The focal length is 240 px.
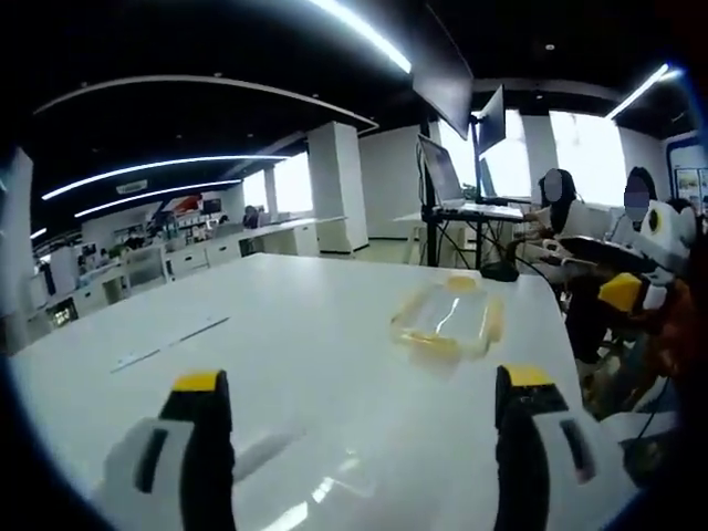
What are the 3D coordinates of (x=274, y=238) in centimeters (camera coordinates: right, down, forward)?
(-112.3, -37.0, 302.6)

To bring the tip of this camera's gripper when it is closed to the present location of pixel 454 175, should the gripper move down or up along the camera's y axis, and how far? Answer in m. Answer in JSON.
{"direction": "up", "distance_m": 0.400}

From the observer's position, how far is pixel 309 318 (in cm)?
39.2

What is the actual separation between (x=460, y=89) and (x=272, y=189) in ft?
17.960

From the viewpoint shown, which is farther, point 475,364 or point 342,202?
point 342,202

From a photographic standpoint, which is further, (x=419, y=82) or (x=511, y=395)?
(x=419, y=82)

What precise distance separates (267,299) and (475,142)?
56.31 inches

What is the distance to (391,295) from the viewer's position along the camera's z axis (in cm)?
45.0

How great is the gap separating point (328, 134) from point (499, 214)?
4093mm

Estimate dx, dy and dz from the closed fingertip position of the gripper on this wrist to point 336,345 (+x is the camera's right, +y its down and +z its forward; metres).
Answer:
(-0.025, 0.059, 0.180)

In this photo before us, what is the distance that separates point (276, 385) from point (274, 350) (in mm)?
77

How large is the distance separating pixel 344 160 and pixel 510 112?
3.527m

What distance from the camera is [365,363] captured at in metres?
0.263

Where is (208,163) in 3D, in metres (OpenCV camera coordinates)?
(-3.270, -2.250, 3.993)

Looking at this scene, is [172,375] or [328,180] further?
[328,180]

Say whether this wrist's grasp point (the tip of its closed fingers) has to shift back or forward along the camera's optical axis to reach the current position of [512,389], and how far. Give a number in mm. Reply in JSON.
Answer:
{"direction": "back", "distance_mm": 59}

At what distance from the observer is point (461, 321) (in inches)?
12.31

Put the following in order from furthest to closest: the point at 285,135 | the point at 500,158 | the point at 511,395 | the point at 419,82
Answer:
the point at 285,135 → the point at 500,158 → the point at 419,82 → the point at 511,395

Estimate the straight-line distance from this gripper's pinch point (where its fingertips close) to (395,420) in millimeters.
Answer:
108

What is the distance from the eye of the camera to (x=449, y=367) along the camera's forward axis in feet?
0.759

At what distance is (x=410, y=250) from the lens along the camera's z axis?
2.102m

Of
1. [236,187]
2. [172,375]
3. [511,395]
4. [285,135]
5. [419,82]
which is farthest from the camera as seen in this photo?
[236,187]

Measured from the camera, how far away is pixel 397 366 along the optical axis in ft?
0.816

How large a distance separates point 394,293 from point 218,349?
339mm

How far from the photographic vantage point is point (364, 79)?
2.536 metres

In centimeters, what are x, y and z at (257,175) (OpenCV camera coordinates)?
(-260.1, -234.3, 534.0)

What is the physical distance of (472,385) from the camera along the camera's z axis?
19.6 centimetres
